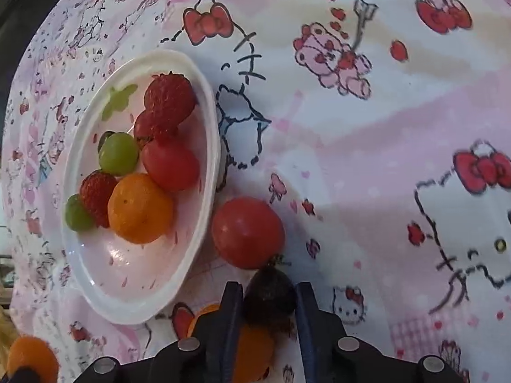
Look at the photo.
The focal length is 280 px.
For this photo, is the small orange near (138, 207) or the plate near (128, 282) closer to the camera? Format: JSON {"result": "small orange"}
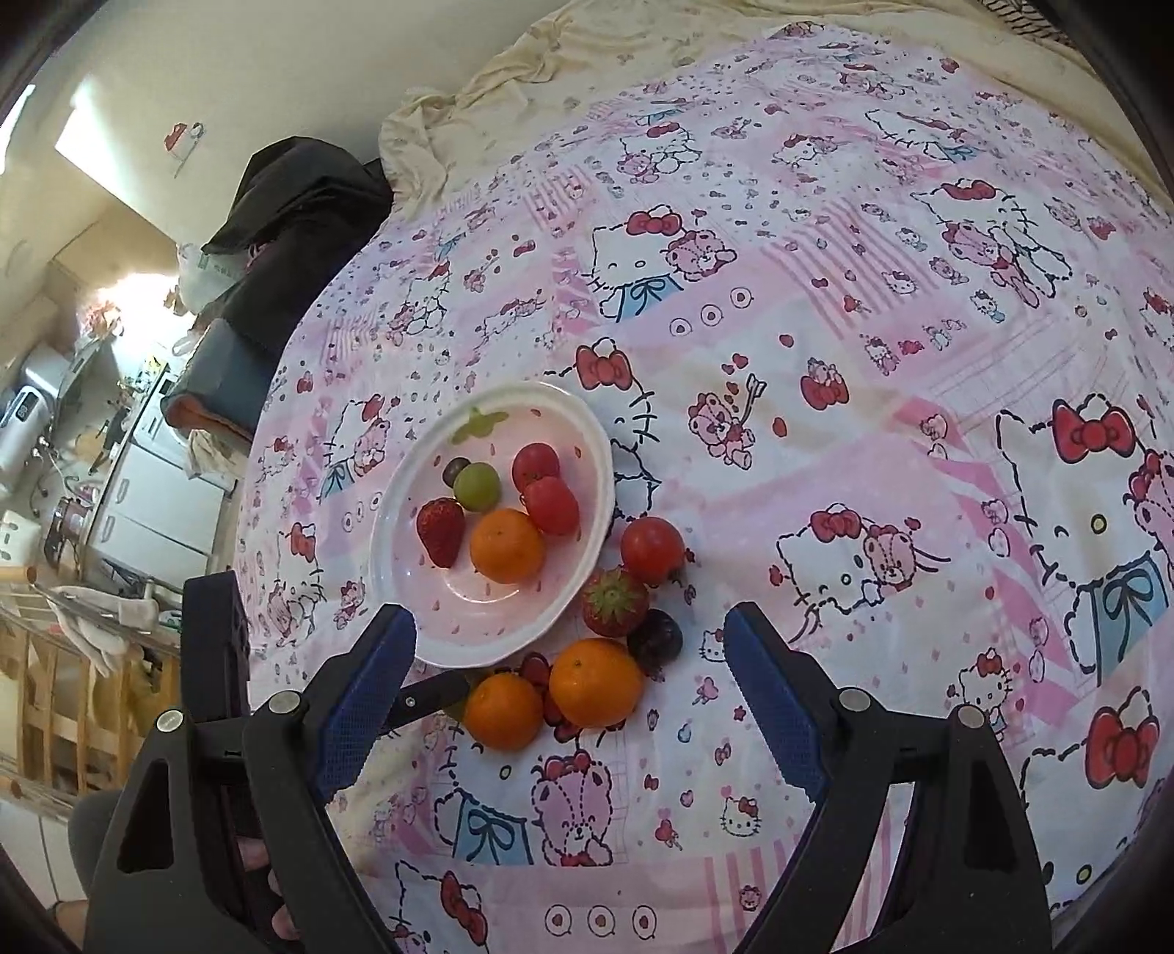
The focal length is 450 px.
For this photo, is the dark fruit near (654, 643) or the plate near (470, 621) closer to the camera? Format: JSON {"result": "dark fruit"}
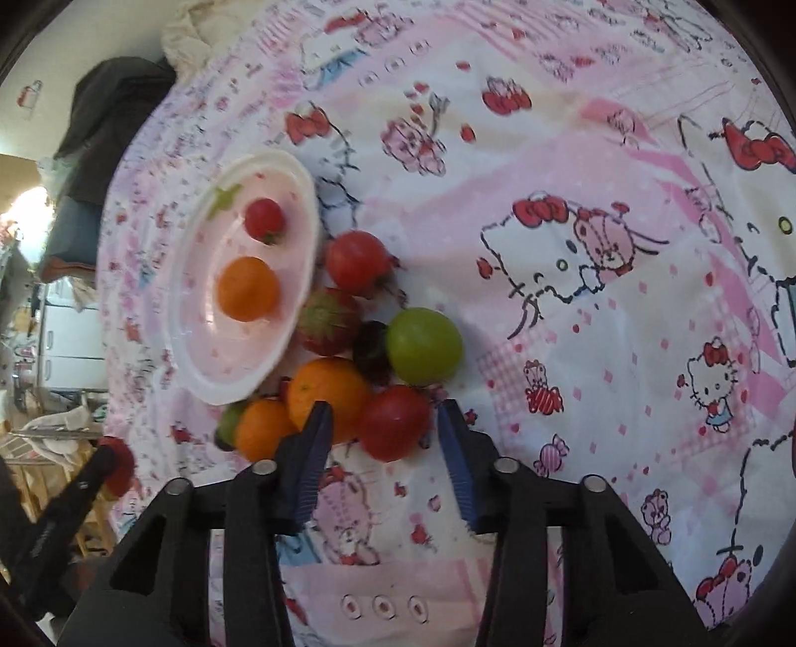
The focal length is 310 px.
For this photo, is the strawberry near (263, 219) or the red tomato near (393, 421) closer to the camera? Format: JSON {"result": "red tomato"}
